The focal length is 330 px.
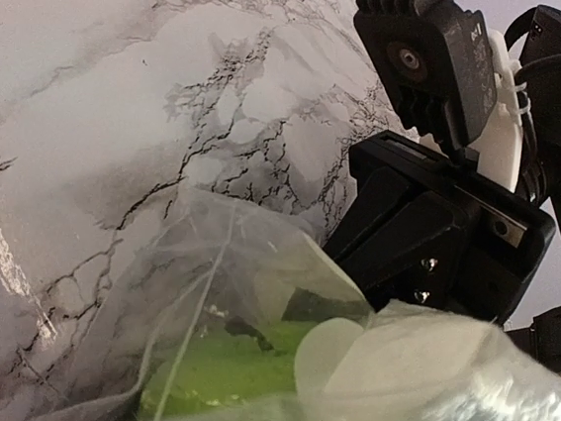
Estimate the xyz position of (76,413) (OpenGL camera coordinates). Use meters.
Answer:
(-0.064, -0.062, -0.077)

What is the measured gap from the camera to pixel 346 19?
35.7 centimetres

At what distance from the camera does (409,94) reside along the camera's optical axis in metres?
0.099

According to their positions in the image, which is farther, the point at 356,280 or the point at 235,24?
the point at 235,24

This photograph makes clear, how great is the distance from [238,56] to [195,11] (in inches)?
1.56

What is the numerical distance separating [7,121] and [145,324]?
8.8 centimetres

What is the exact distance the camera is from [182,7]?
0.165 meters

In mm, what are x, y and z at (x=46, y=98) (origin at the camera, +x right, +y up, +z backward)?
(-88, 42, -99)

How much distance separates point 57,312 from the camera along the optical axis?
0.279ft

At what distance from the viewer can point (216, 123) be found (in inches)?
6.22

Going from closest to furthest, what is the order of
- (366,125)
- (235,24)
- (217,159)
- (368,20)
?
1. (368,20)
2. (217,159)
3. (235,24)
4. (366,125)

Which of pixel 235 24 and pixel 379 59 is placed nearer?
pixel 379 59

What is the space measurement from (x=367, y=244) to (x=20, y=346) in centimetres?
12.2

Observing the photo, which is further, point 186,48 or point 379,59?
point 186,48

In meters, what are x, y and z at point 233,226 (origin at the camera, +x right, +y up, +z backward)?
(-0.020, -0.007, -0.141)

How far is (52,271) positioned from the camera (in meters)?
0.088

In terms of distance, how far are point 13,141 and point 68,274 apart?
5.0cm

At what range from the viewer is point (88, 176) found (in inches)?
4.17

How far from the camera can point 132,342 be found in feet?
0.326

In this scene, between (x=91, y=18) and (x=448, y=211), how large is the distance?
0.568 ft

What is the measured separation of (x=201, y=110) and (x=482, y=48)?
0.404 feet

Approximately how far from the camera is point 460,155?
121 millimetres

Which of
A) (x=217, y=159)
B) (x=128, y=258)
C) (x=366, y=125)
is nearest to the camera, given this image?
(x=128, y=258)
